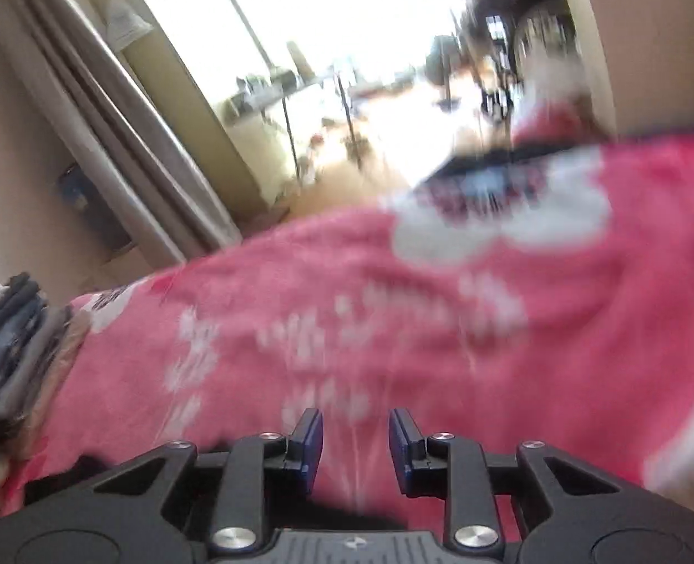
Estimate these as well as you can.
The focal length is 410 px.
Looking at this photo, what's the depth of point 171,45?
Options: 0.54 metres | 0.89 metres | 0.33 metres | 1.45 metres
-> 1.45 metres
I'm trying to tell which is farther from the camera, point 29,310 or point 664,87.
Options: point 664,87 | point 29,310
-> point 664,87
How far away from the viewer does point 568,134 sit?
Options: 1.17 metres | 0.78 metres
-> 1.17 metres
